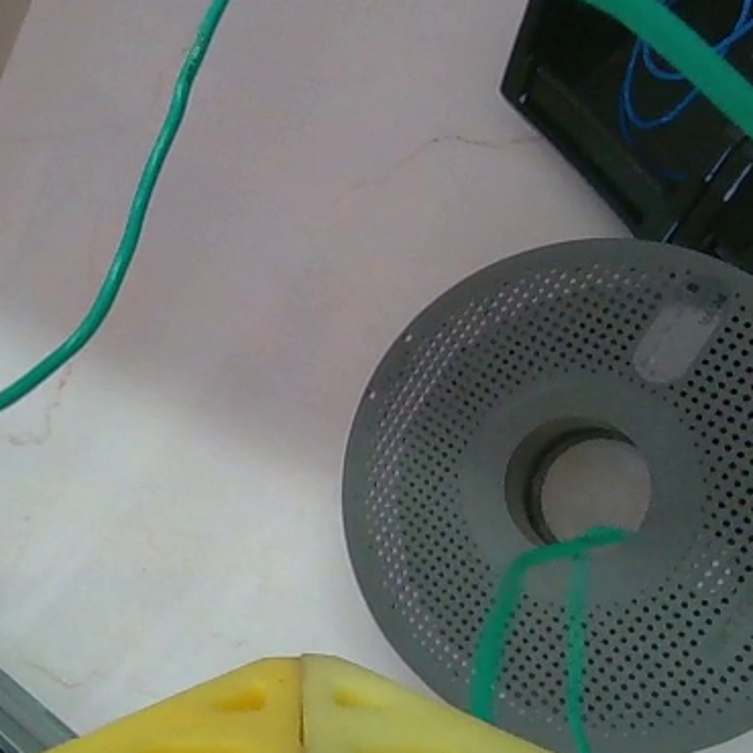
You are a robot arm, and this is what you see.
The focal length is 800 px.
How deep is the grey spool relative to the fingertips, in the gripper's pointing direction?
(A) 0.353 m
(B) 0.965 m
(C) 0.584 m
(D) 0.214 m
(D) 0.214 m
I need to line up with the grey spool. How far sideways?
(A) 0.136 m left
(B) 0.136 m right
(B) 0.136 m right
